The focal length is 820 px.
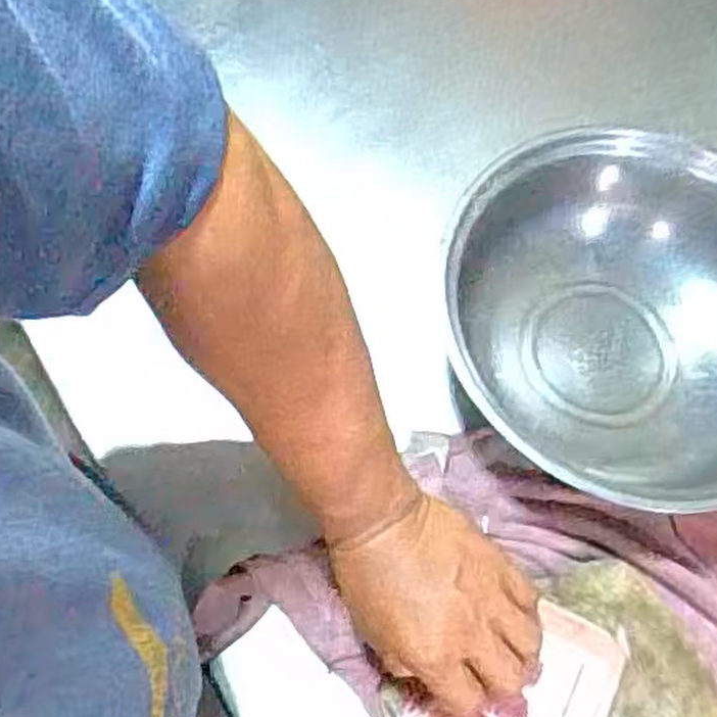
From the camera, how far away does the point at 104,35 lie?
0.829 feet

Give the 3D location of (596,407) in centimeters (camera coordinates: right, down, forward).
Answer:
(17.8, 3.7, 61.6)

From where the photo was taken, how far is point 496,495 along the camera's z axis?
0.576 metres

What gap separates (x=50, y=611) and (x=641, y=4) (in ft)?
2.719

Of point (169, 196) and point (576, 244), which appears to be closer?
point (169, 196)

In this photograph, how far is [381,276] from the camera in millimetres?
1020

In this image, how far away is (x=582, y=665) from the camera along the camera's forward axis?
49.3 centimetres

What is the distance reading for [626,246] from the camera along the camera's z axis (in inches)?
24.96

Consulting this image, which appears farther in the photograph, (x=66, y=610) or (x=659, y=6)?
(x=659, y=6)

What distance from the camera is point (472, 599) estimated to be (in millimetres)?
435

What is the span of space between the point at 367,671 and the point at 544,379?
0.253 m

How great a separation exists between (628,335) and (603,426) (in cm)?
8.0

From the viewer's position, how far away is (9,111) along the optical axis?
8.95 inches

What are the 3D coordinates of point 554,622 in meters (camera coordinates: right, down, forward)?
(0.121, 0.164, 0.500)

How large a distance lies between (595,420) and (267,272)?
36.4cm

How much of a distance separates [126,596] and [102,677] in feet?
0.112

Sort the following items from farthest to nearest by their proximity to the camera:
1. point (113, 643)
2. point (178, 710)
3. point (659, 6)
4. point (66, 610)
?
point (659, 6) → point (178, 710) → point (113, 643) → point (66, 610)

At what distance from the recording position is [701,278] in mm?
620

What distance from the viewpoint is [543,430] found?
0.601 meters

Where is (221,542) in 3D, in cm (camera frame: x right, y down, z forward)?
(-9.3, 12.5, 54.5)

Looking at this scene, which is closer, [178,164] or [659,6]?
[178,164]

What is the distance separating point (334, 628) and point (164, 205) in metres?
0.343

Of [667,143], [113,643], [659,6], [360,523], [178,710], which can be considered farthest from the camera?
[659,6]
